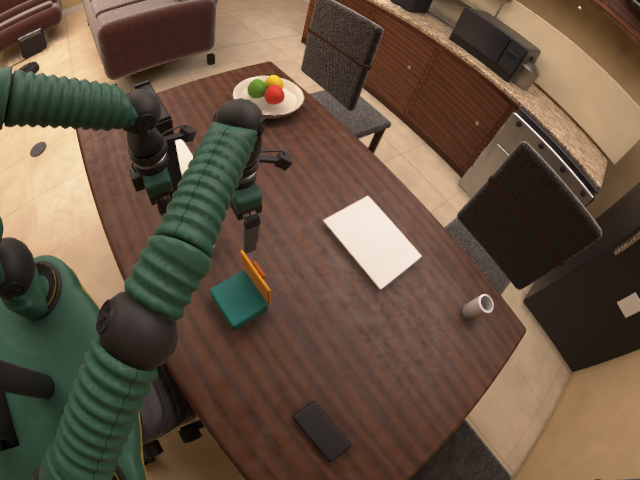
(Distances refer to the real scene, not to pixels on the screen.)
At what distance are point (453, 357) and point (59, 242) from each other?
2220 millimetres

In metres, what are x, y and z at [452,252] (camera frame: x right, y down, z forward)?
(0.509, 0.048, 1.143)

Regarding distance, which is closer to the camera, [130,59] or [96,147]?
[96,147]

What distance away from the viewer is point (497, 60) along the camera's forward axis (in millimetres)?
1854

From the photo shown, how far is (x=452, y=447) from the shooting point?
3.311ft

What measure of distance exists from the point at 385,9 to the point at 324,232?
236.1cm

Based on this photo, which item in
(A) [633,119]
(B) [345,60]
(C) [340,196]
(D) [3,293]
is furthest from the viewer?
(A) [633,119]

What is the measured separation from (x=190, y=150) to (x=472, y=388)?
4.375 feet

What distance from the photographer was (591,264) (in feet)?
4.821

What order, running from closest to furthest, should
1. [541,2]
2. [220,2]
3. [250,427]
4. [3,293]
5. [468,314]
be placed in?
1. [3,293]
2. [250,427]
3. [468,314]
4. [541,2]
5. [220,2]

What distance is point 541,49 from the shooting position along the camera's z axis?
6.208ft

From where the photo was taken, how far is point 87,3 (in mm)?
2315

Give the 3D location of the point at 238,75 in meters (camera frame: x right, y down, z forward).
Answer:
(-0.418, -0.843, 1.435)

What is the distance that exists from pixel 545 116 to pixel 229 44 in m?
3.201

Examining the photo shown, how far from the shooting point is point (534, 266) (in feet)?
3.547

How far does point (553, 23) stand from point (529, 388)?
10.371 feet

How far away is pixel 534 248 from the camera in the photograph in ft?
3.449

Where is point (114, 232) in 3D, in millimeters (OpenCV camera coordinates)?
(-680, -25, 895)

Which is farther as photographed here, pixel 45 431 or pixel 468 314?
pixel 468 314

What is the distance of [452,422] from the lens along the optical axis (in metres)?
0.816

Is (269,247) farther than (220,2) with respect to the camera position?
No

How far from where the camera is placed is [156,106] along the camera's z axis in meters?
0.394

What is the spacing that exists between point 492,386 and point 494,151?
1.669m
